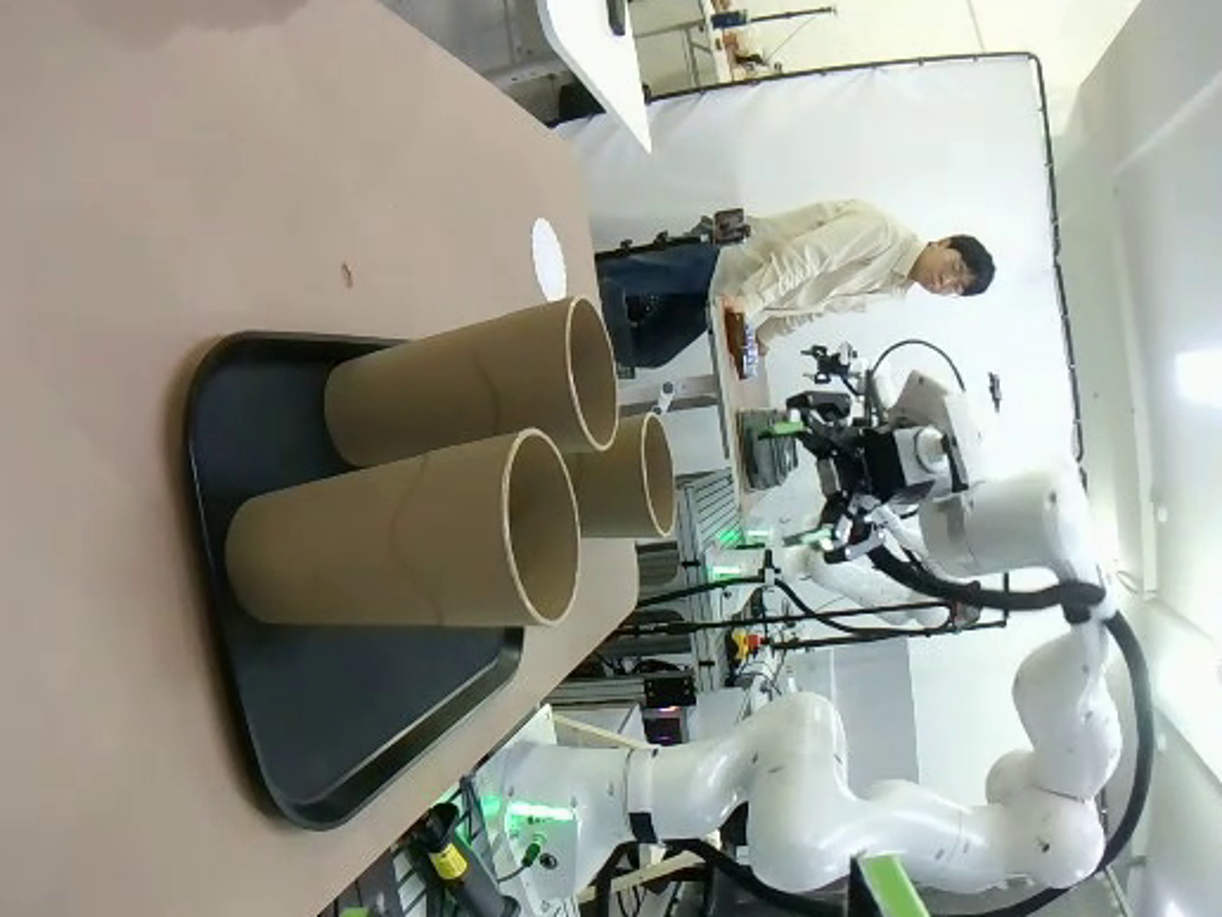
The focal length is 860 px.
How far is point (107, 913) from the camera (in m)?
0.29
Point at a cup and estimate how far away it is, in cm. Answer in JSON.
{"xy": [531, 368], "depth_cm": 42.5}
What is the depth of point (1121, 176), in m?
3.25
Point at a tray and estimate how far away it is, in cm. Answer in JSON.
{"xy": [342, 707], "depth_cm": 48.3}
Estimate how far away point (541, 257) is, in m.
0.88
